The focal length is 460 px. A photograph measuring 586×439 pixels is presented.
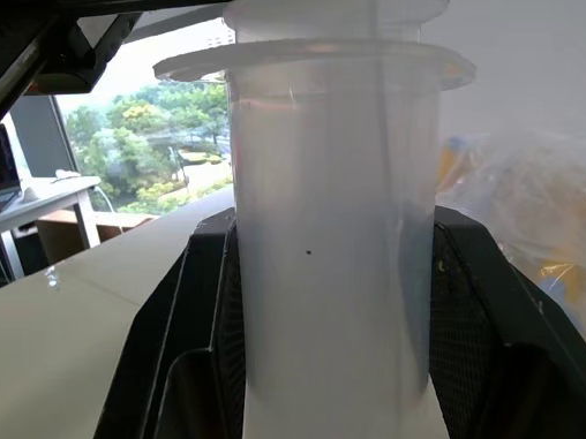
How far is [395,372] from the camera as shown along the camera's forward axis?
0.079m

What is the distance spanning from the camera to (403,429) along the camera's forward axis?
8.1cm

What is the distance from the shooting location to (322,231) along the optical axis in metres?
0.074

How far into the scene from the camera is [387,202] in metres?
0.074

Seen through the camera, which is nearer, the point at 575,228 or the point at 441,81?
the point at 441,81

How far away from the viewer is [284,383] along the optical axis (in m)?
0.083

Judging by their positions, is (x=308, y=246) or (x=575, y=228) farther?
(x=575, y=228)

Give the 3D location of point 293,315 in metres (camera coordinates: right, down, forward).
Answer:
(0.000, 0.016, 0.079)

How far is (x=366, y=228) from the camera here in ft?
0.241

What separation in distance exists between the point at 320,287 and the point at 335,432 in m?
0.027

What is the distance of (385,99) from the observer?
7.0cm

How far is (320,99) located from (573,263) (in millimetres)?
339

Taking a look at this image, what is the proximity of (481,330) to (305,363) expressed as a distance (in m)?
0.030

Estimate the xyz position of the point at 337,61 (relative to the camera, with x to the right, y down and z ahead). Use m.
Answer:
(0.007, -0.023, 0.067)

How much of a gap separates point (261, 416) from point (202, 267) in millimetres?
32

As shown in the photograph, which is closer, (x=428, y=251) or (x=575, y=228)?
(x=428, y=251)

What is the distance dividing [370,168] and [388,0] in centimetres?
2.5

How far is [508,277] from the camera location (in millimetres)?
70

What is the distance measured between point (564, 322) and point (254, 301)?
47 mm

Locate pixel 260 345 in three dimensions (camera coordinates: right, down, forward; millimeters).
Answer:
(-6, 23, 83)

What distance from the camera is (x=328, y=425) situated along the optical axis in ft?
0.270
